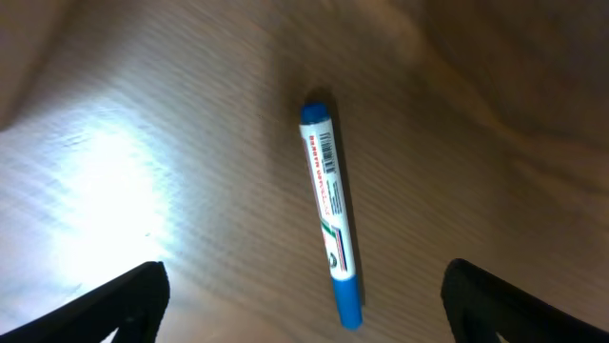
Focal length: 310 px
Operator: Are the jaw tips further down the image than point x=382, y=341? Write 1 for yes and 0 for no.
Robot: 0
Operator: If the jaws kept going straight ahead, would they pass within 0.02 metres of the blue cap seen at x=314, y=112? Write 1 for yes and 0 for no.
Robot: 0
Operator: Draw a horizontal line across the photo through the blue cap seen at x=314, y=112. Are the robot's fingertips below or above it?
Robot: below
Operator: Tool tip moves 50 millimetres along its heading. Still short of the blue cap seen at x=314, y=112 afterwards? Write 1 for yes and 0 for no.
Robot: 1
